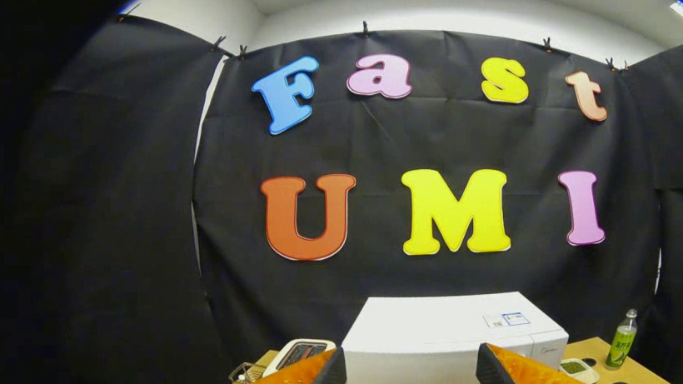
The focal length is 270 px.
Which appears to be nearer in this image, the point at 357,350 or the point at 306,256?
the point at 357,350

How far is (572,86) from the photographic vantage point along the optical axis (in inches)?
27.07

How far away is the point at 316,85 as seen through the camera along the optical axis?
88.2 centimetres

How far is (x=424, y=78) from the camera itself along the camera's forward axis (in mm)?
822

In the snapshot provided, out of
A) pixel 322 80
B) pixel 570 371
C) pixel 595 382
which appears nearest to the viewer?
pixel 595 382

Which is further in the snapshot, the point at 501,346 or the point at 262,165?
the point at 262,165

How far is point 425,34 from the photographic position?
0.852 meters

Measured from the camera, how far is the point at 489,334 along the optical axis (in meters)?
0.314

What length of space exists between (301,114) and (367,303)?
0.686 m

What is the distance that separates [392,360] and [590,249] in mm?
785

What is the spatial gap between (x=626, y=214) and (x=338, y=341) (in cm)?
110.0

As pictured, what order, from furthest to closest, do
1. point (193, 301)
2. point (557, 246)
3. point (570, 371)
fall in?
1. point (193, 301)
2. point (557, 246)
3. point (570, 371)

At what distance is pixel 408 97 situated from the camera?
82.2 cm

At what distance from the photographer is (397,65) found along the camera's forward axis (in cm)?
84.5

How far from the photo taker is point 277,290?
0.754 meters

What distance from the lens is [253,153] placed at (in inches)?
33.66

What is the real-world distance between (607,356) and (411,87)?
3.582 feet

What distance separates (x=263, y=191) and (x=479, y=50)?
3.150 feet

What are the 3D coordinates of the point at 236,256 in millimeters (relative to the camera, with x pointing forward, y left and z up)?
(773, 339, -209)

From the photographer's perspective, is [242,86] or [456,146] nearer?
[456,146]

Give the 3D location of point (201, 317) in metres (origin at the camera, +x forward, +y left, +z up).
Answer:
(0.698, 0.497, -0.417)

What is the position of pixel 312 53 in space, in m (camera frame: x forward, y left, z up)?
(0.915, 0.153, 0.613)

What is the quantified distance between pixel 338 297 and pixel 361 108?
67.2cm
